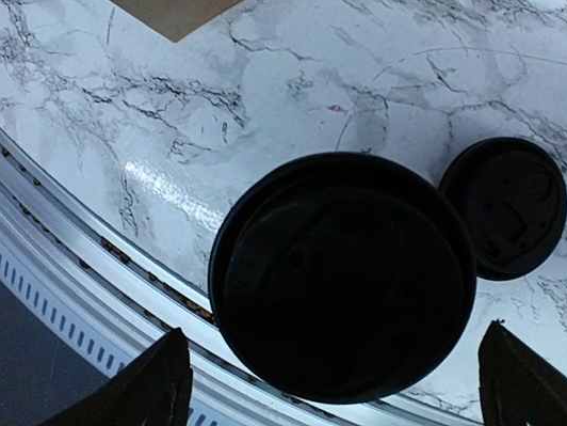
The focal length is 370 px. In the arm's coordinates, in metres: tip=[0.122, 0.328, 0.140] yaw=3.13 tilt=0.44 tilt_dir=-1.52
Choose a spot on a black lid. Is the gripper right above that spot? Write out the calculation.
Black lid: at (504, 186)
Spot straight below the gripper: (335, 341)
Error right in the image ~ 0.096 m
Error up in the image ~ 0.038 m
Image right, in the arm's axes = (cos(yaw), sin(yaw)) = (cos(3.13), sin(3.13)) = (-1.000, 0.012)
Image up, in the arm's axes = (-sin(yaw), cos(yaw)) = (-0.012, -1.000)
Move = error right * image right + error up * image up = 0.096 * (-1.000, 0.012) + 0.038 * (-0.012, -1.000) = (-0.096, -0.037) m
New position = tip + move = (0.122, 0.328) + (-0.096, -0.037) = (0.026, 0.291) m
Distance to move = sqrt((-0.096)**2 + (-0.037)**2) = 0.103 m
Lined up (within 0.02 m)? 0.103 >= 0.02, so no
